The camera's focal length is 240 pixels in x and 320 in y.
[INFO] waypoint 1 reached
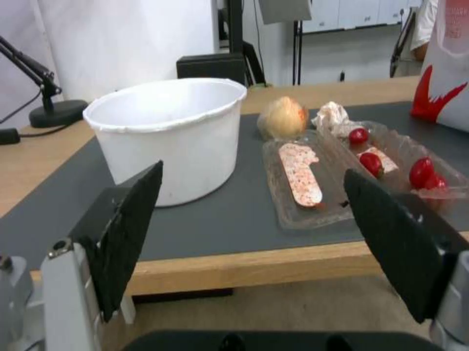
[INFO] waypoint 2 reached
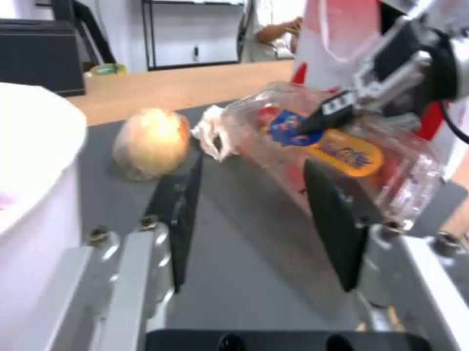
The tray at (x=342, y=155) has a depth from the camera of 0.217 meters.
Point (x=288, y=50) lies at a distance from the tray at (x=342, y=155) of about 1.776 meters.
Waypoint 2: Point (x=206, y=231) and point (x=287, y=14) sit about 2.166 meters from each other.
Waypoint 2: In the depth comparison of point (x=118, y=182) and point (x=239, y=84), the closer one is point (x=118, y=182).
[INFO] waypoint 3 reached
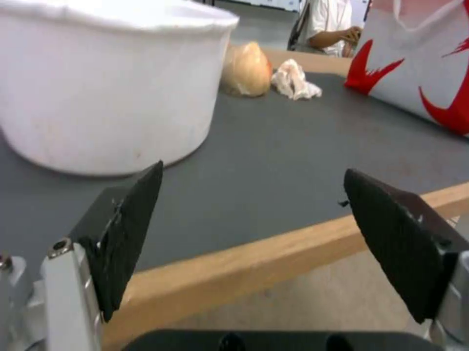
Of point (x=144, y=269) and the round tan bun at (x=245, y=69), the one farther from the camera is the round tan bun at (x=245, y=69).
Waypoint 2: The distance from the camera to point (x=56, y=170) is 0.127 meters.
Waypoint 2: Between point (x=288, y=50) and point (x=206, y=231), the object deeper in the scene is point (x=288, y=50).
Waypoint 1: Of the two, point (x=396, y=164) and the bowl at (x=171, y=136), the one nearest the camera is the bowl at (x=171, y=136).
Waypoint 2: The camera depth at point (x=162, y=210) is 0.087 meters.
